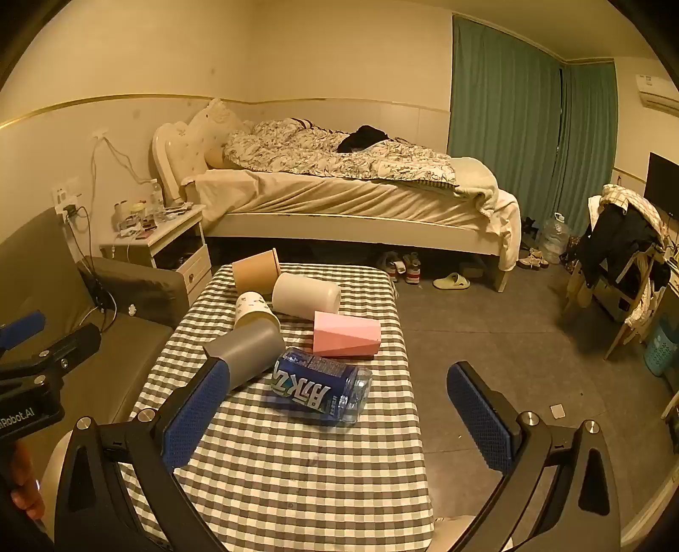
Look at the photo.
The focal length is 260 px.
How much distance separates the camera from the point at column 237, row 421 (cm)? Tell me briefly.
28.1 centimetres or so.

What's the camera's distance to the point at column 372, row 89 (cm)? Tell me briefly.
That's 206.5 centimetres.

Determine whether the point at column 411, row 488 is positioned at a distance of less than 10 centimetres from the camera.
No.

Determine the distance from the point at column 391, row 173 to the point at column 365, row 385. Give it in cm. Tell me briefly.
~115.6 centimetres

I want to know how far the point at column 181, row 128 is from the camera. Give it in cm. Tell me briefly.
120.7 centimetres.

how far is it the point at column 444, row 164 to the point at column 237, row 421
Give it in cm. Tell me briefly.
Around 164.2 centimetres.

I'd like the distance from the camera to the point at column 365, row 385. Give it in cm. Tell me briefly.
Roughly 27.6 centimetres.

